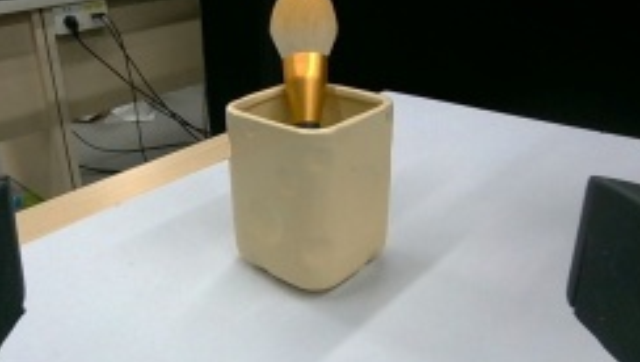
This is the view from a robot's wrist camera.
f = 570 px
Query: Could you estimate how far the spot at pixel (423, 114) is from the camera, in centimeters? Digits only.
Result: 66.7
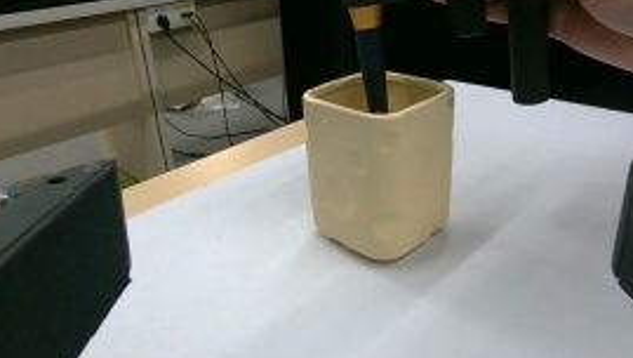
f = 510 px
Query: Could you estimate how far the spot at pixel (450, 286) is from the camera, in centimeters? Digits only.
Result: 32.5
